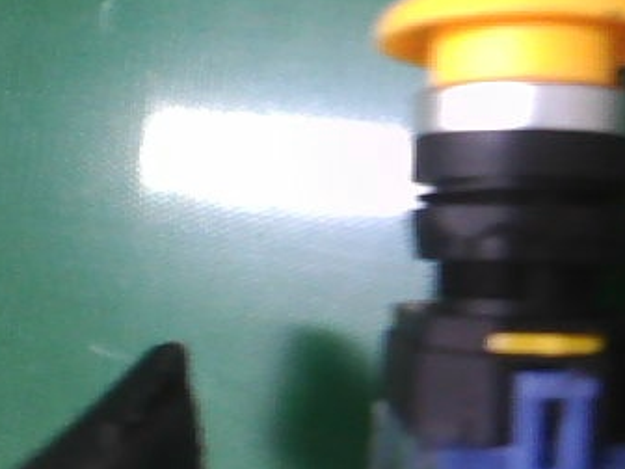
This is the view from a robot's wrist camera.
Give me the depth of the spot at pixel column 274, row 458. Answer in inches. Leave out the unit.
5.9
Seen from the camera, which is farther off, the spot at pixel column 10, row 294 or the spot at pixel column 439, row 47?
spot at pixel column 10, row 294
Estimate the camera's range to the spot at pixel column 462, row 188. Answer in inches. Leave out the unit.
3.9
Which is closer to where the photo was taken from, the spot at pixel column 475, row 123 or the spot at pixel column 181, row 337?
spot at pixel column 475, row 123
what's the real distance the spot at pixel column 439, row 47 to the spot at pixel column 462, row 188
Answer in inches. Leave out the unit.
0.7
